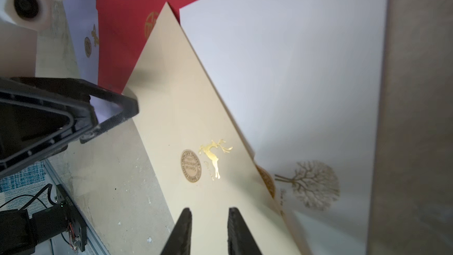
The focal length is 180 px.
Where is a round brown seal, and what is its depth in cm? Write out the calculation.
Position in the image: (191, 165)
Edges: (185, 150), (196, 181)
Apparent size = sqrt((196 - 185)^2 + (181 - 150)^2) = 33 px
True size ≈ 2.6 cm
Depth = focal length * true size / apparent size = 180 * 2.6 / 33 = 14.2 cm
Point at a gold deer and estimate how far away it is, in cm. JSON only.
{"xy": [213, 157], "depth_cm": 12.9}
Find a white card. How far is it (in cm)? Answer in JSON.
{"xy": [286, 75], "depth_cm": 9.1}
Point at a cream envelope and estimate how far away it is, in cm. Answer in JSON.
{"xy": [178, 97], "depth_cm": 14.3}
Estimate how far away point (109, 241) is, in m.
0.293
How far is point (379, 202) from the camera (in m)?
0.076
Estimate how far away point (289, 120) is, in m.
0.094
